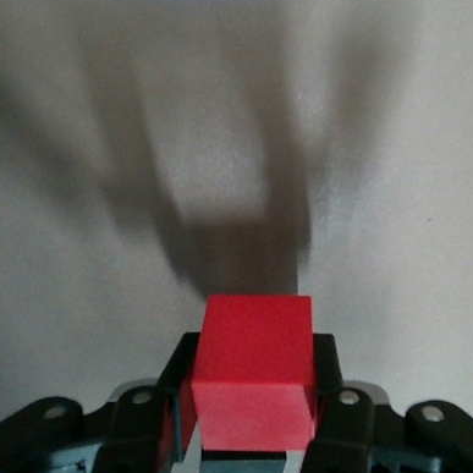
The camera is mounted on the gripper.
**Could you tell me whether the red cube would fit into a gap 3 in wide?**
Yes

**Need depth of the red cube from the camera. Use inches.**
Roughly 5.1 in

